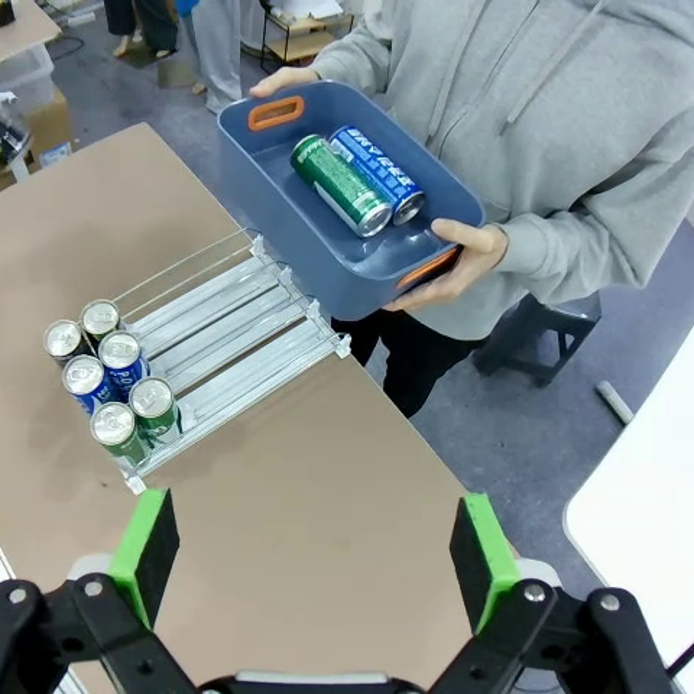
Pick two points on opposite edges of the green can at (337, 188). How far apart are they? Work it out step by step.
Actual span ≈ 4.9 cm
Opposite edges: (325, 200), (356, 171)
Apparent span = √((356 - 325)² + (200 - 171)²) = 42 px
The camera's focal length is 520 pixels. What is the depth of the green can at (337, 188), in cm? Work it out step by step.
Distance from the camera = focal length × actual span / apparent span = 520 × 4.9 / 42 = 60.7 cm
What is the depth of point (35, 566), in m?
0.606
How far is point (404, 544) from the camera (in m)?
0.674
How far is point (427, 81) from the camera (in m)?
0.578
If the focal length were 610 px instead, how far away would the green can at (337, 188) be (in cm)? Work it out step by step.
Distance from the camera = focal length × actual span / apparent span = 610 × 4.9 / 42 = 71.2 cm
